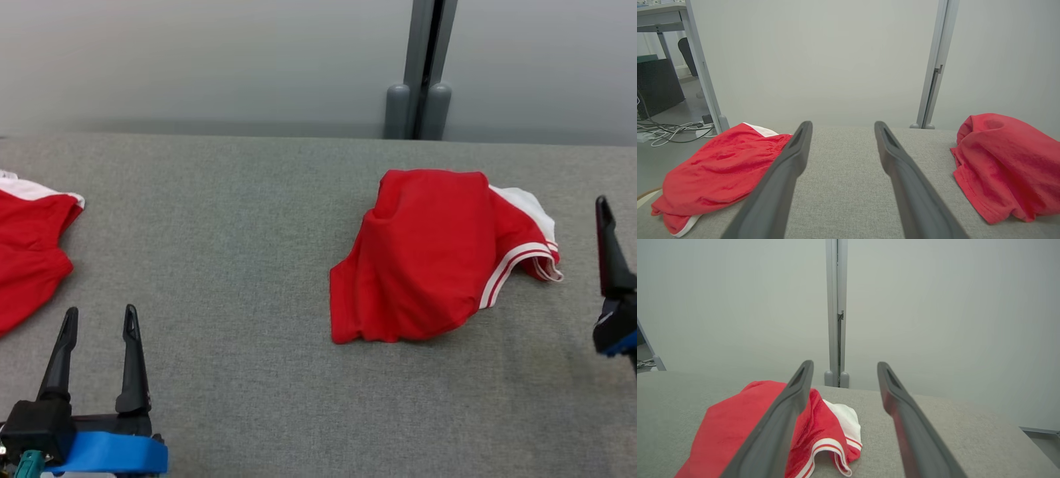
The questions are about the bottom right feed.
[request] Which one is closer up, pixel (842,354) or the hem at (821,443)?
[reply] the hem at (821,443)
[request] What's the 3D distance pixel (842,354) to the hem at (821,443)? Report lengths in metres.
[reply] 0.472 m
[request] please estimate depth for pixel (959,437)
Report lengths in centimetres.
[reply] 27.8 cm
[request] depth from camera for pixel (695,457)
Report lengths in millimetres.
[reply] 146 mm
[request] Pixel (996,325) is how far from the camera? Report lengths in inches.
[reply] 20.3 in
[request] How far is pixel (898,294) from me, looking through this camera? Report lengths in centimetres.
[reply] 52.3 cm
